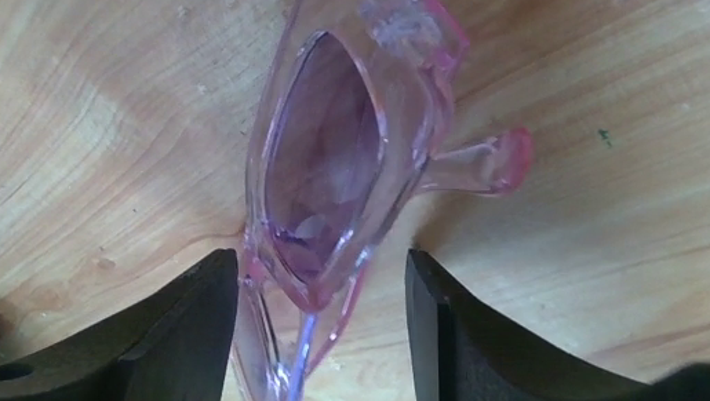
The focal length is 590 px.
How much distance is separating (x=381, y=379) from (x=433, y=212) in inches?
3.26

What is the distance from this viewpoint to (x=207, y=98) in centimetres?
13.4

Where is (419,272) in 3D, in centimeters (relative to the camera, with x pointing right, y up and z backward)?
(1.4, -1.5, -12.8)

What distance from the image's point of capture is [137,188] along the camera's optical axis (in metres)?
0.163

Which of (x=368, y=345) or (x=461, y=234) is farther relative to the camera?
(x=368, y=345)

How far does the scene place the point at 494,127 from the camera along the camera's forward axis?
11.9cm

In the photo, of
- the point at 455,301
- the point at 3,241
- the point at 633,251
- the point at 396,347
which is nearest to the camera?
the point at 455,301

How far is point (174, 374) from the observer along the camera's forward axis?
94 millimetres

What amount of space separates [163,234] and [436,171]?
0.089 meters

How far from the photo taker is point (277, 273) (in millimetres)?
144

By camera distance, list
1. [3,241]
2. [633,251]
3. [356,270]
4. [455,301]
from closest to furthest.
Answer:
[455,301], [633,251], [356,270], [3,241]

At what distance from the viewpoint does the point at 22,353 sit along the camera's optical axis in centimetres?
27.2

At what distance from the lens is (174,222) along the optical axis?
0.557 ft

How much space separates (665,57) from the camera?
0.100 m

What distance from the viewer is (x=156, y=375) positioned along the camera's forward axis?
0.280 feet

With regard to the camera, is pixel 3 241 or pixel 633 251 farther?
pixel 3 241

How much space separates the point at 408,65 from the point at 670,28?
0.043 m

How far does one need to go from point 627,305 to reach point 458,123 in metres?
0.065

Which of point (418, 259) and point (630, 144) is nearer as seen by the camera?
point (630, 144)

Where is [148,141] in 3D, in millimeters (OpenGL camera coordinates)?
(-52, 15, -149)

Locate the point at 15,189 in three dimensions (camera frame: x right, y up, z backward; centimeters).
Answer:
(-10.5, 0.3, -18.0)

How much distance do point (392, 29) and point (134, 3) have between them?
56mm

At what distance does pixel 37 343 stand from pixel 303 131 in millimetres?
202
